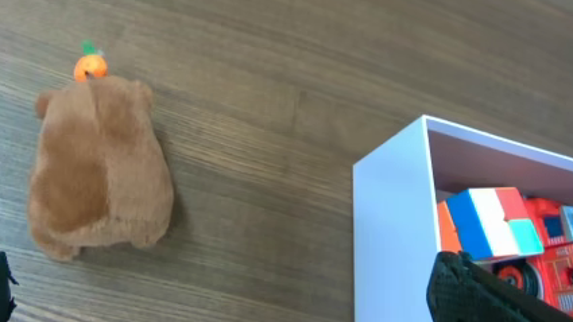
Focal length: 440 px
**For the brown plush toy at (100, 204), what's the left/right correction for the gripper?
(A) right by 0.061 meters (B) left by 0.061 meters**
(B) left by 0.061 meters

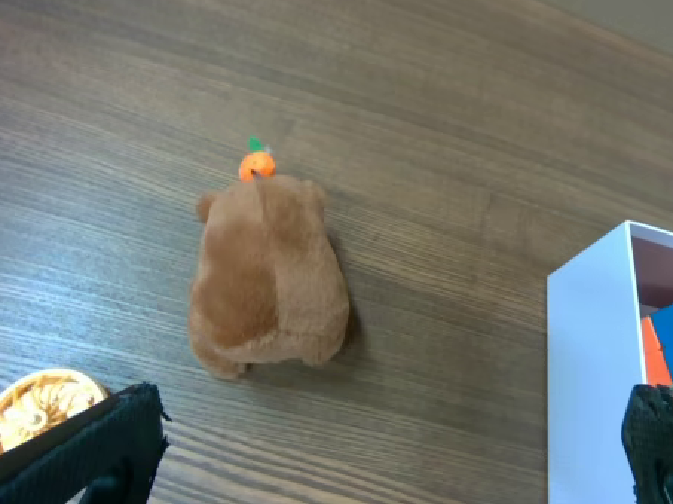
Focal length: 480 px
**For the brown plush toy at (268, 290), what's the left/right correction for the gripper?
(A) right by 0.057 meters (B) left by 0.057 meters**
(B) left by 0.057 meters

